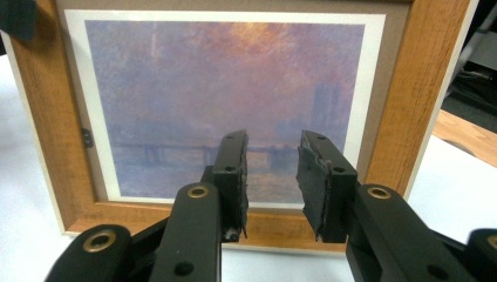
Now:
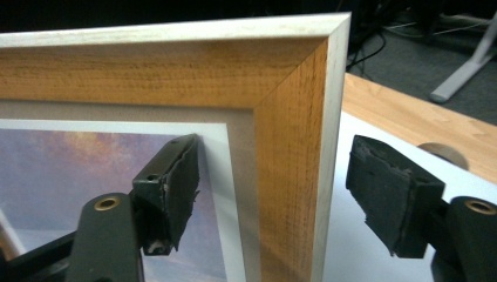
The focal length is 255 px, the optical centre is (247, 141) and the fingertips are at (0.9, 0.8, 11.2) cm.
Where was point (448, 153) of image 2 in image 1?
[459, 148]
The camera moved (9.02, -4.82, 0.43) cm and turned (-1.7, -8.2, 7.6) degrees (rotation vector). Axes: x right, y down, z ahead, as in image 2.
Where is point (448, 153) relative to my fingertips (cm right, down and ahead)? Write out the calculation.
Same point in image 1: (459, 148)
Lens distortion: small
Corrected for the turn = (459, 148) rotated by (1.7, 8.2, -7.6) degrees = (528, 106)
Disparity in x = 528 - 448 = 80 px
Pixels from centre = 528 - 247 = 281 px
Depth = (focal length * move right - pixels from centre * move ahead) / disparity = (255 * 9.02 - 281 * 0.43) / 80 = (2300.1 - 120.83) / 80 = 2179.27 / 80 = 27.2 cm
Right of the camera: about 21.7 cm
Down from the camera: about 1.3 cm
Offset = (right, down, depth) - fingertips = (21.7, 1.3, 27.2) - (0.9, 0.8, 11.2) = (20.8, 0.5, 16.0) cm
Between the fingers? no
